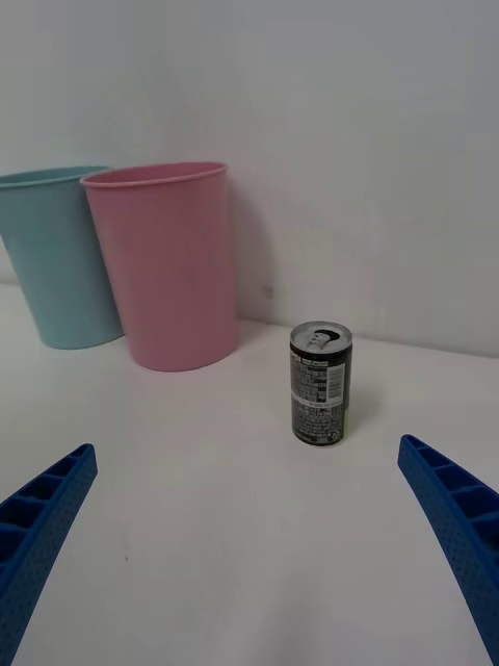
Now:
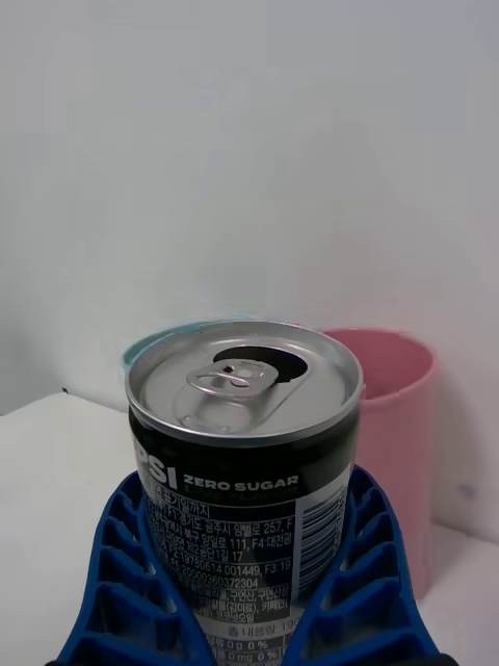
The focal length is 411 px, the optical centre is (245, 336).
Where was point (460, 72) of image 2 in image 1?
out of view
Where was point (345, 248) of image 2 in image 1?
[171, 91]
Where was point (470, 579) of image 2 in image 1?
[261, 343]
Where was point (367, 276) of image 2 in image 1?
[189, 116]
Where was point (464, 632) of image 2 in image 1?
[248, 365]
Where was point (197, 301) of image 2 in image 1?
[54, 152]
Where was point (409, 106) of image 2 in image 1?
out of view
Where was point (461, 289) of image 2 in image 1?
[252, 123]
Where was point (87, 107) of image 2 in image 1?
out of view
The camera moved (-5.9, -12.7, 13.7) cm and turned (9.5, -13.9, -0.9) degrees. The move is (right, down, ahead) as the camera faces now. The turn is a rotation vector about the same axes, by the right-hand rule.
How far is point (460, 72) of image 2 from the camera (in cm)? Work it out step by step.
Same point in image 1: out of view, so can't triangulate
Estimated depth ≈ 30.5 cm
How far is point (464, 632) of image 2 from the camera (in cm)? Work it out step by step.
Same point in image 1: (248, 365)
Lens distortion: too large to triangulate
Estimated depth ≈ 33.2 cm
